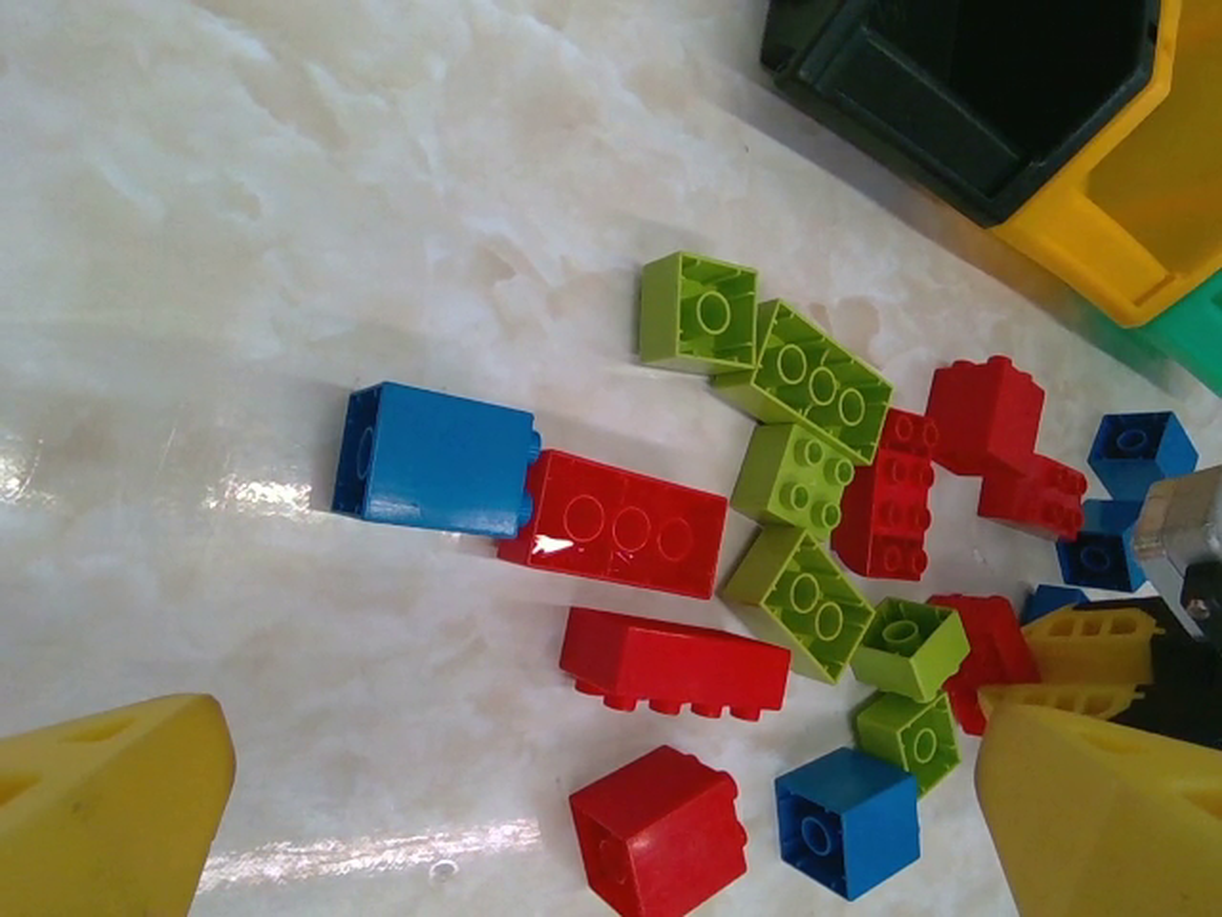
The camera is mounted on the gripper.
1. Camera's view: is rightward or leftward the way to push the blue brick located at (1096, 562) so it ends up touching the blue lego located at (430, 459)? Format: JSON
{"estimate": "leftward"}
2. With x increasing rightward in the image, would sorting the list [the blue brick located at (1096, 562), the red lego located at (604, 524)] by descending x leave it unchanged? Format: JSON
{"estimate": "yes"}
